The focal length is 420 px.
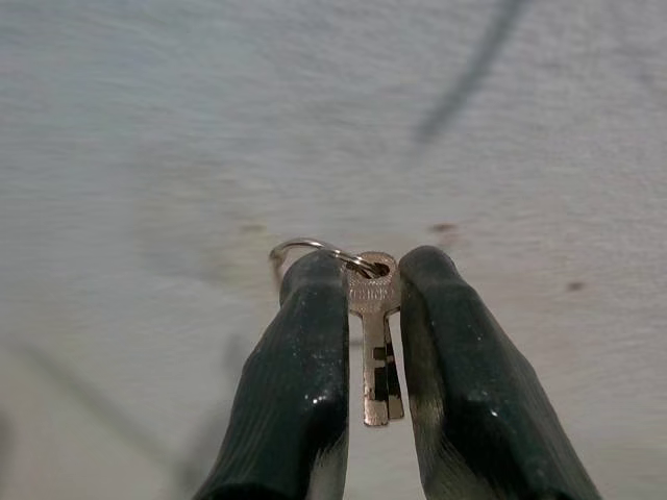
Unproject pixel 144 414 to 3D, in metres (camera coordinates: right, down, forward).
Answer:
(-0.093, 0.084, 0.207)

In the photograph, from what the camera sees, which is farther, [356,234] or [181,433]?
[181,433]

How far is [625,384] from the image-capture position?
0.516 feet

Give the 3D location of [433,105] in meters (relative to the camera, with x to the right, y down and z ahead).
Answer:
(0.027, -0.038, 0.115)

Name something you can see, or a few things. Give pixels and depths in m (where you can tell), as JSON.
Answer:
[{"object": "small brass key", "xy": [375, 349], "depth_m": 0.110}, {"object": "wire ring", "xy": [303, 251]}]

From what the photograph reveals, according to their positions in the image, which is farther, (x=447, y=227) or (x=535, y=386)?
(x=447, y=227)

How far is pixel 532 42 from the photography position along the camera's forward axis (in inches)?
4.08

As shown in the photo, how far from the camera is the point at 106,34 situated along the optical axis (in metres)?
0.12

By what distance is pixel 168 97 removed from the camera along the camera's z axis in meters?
0.12

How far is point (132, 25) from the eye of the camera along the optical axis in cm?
11.3

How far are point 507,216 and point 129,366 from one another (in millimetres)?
169

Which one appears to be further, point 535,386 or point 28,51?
point 28,51

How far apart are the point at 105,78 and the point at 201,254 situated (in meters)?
0.06

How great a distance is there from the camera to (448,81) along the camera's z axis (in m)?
0.11

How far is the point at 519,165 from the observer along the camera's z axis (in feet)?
0.40

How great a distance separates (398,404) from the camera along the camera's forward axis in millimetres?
99

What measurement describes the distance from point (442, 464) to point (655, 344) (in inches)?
4.99

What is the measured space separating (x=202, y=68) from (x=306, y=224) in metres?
0.06
